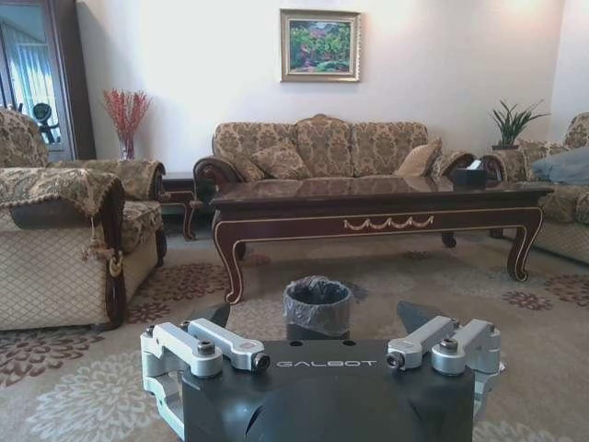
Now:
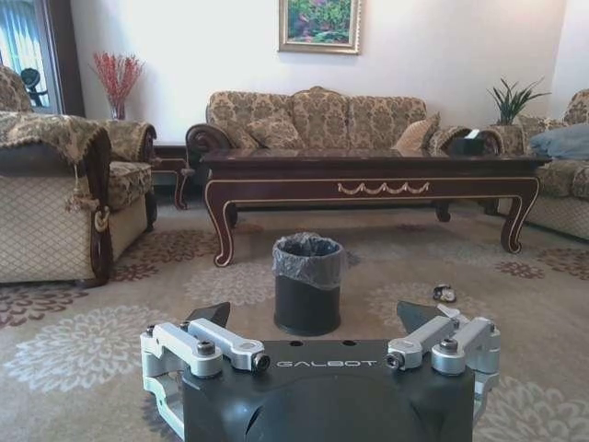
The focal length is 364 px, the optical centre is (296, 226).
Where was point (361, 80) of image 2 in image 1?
[362, 106]
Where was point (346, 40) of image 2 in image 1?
[347, 69]
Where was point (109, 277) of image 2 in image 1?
[123, 319]
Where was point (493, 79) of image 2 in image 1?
[493, 102]
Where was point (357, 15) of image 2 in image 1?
[357, 45]
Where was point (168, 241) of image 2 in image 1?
[179, 277]
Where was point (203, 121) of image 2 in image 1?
[210, 152]
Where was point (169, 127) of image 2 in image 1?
[177, 158]
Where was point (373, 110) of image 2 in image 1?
[375, 135]
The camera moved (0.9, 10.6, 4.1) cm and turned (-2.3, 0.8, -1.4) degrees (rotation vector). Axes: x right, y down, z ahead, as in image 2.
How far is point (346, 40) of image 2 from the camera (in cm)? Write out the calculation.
In image 1: (347, 69)
Lens distortion: small
With the camera's turn undone = (347, 69) rotated by (2.3, -0.8, 1.4) degrees = (347, 53)
Parallax in y = 53 - 40 = 13 px
Pixels from centre = 53 - 226 = -173 px
Depth = (focal length * move down - pixels from centre * move ahead) / parallax = (364 * 10.6 - (-173) * 4.1) / 13 = (3858.4 - (-709.3)) / 13 = 4567.7 / 13 = 351.4 cm
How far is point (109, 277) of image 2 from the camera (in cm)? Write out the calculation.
In image 1: (123, 319)
Lens distortion: small
With the camera's turn undone = (123, 319) rotated by (2.3, -0.8, 1.4) degrees = (116, 300)
Parallax in y = 300 - 277 = 23 px
Pixels from centre = 300 - 226 = 74 px
Depth = (focal length * move down - pixels from centre * move ahead) / parallax = (364 * 10.6 - 74 * 4.1) / 23 = (3858.4 - 303.4) / 23 = 3555 / 23 = 154.6 cm
